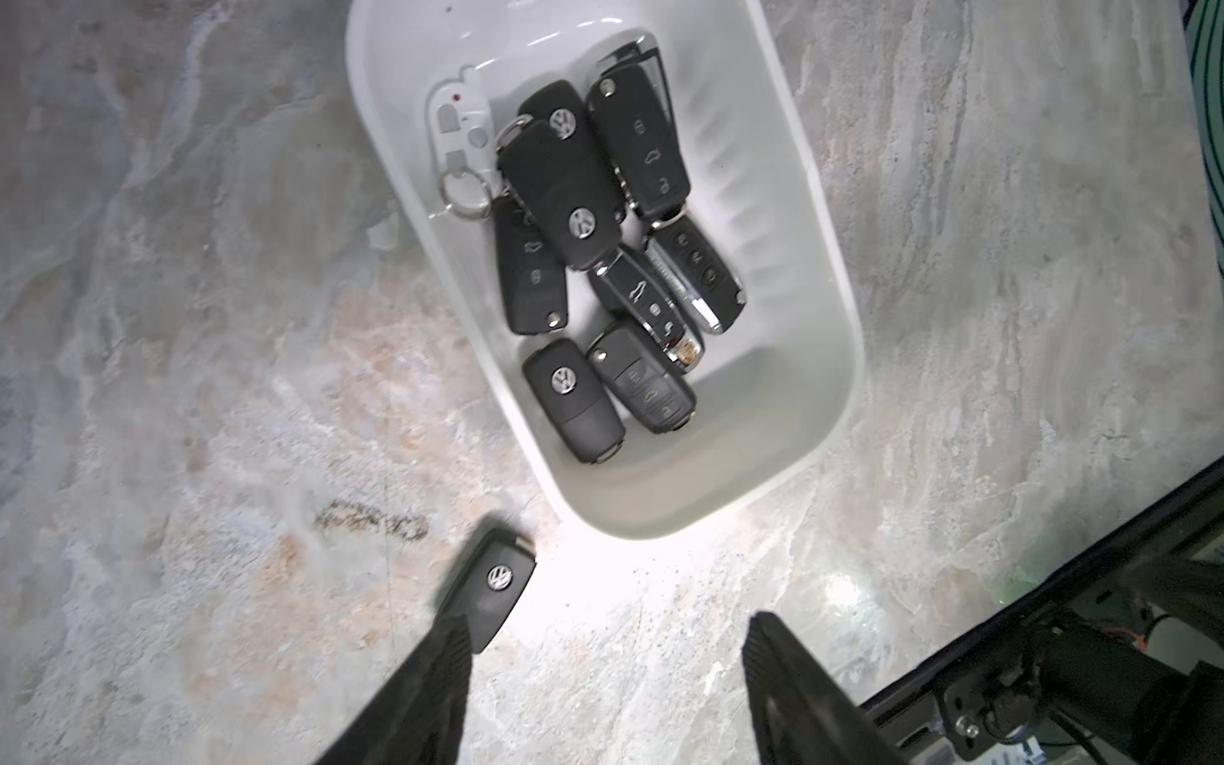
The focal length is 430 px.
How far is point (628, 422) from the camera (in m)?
0.25
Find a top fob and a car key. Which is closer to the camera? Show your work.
Top fob: at (558, 176), depth ≈ 20.2 cm
Car key: at (563, 380), depth ≈ 22.6 cm
Compare the depths: 20.2 < 22.6
Answer: top fob
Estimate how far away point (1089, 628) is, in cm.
32.0
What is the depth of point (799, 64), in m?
0.25
